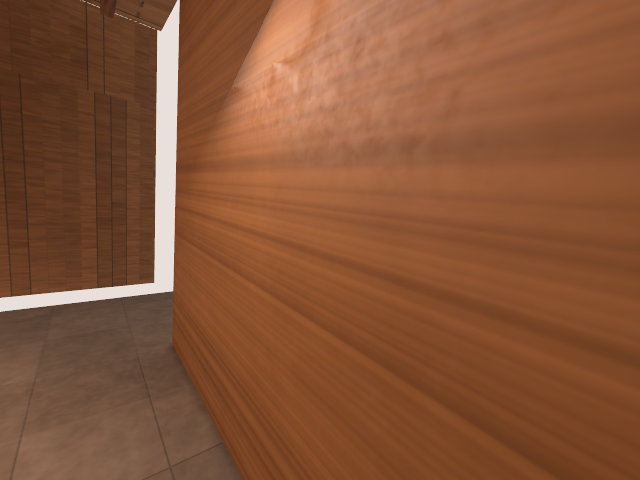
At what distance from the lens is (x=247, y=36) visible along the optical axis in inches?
47.04

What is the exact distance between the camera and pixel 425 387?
1.936ft

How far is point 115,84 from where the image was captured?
10.466 feet

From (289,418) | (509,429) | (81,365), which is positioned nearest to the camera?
(509,429)

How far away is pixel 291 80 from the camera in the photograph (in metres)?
0.949

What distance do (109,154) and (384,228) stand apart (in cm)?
375.4

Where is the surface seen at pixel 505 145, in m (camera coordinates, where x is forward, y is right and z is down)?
(0.470, 0.304, -0.155)

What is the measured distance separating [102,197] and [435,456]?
12.965 ft

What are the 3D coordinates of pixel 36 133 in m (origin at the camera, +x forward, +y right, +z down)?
(2.874, -2.838, -1.066)

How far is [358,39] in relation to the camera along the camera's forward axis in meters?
0.716

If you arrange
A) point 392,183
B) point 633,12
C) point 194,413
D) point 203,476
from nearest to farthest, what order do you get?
point 633,12
point 392,183
point 203,476
point 194,413

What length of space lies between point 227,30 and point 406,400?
5.415 feet

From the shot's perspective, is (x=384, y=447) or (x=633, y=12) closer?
(x=633, y=12)

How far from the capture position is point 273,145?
104.6cm

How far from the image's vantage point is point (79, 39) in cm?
295.2

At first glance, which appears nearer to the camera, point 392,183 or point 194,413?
point 392,183

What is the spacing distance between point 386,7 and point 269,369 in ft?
3.831

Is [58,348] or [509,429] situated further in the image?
[58,348]

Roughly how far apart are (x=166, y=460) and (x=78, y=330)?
5.656 ft

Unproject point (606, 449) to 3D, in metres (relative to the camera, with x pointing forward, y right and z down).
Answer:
(0.384, 0.384, 0.281)

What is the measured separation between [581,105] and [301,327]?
2.708 ft

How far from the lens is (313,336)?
88.0 cm

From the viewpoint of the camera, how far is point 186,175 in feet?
6.390
